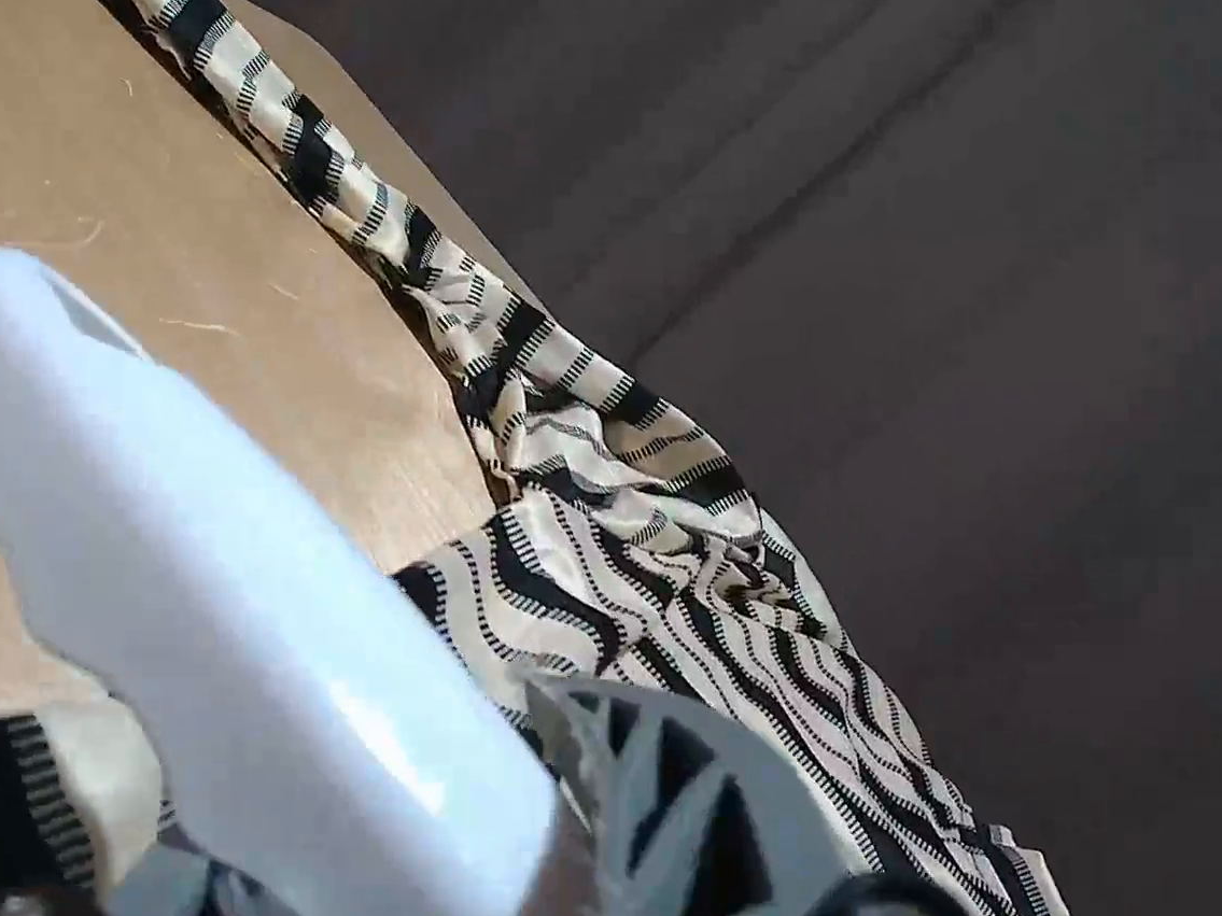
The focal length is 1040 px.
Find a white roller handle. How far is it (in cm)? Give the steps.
Location: (336, 758)
Opposite edges: (123, 699), (327, 516)
Size in the image = √((327 - 123)² + (699 - 516)²) = 274 px
Real size ≈ 2.5 cm
Depth = focal length × real size / size in the image = 1040 × 2.5 / 274 = 9.5 cm
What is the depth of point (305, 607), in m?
0.092
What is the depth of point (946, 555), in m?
0.990
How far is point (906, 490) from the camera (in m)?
1.002
